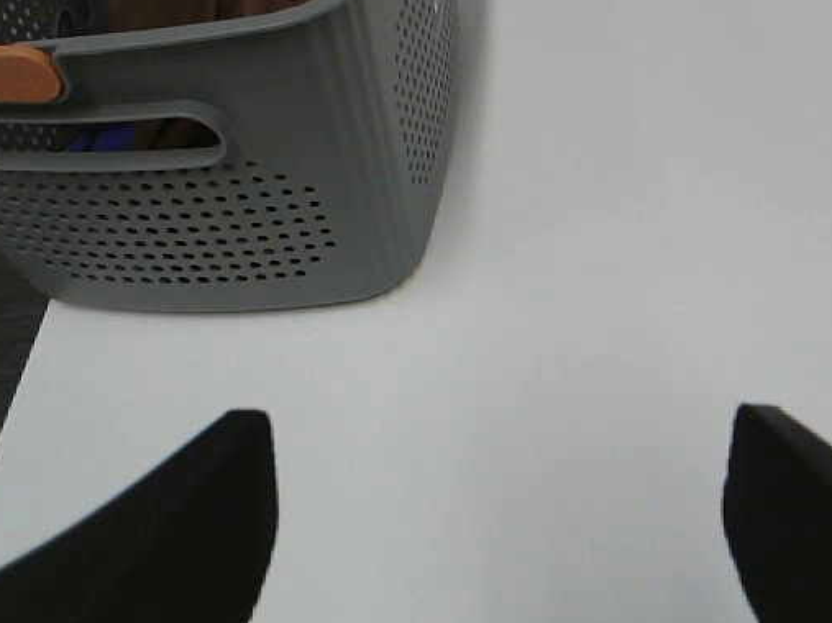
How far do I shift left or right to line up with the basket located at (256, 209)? I'd say 0.112 m to the left.
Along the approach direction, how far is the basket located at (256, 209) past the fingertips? 0.272 m forward.
